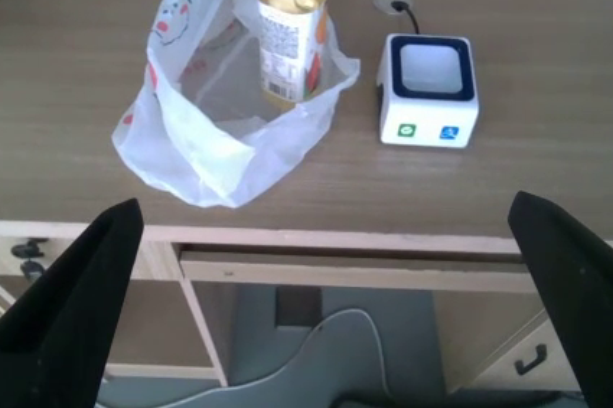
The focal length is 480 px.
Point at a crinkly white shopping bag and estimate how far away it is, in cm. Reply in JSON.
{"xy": [185, 146], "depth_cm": 42.8}
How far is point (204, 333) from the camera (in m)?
0.799
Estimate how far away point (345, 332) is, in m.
1.140
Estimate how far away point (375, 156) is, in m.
0.515
